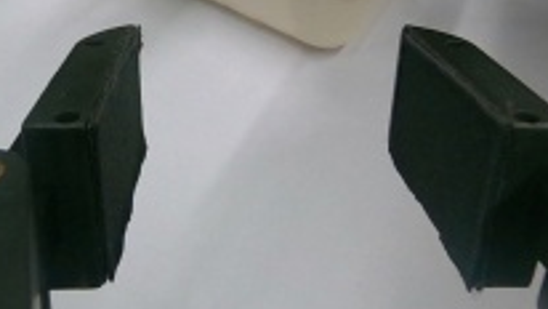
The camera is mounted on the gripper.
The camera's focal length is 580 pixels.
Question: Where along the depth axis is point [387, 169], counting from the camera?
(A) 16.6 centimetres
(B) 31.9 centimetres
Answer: (B)

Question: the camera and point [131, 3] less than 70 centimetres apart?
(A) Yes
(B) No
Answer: (A)

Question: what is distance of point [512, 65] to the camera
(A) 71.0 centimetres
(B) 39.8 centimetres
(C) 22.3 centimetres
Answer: (B)

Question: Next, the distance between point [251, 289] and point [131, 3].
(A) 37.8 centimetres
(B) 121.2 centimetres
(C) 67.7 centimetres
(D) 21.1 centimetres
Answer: (D)

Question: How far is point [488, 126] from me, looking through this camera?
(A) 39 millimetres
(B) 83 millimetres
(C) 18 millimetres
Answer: (B)

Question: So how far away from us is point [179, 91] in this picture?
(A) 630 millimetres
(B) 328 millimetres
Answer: (B)

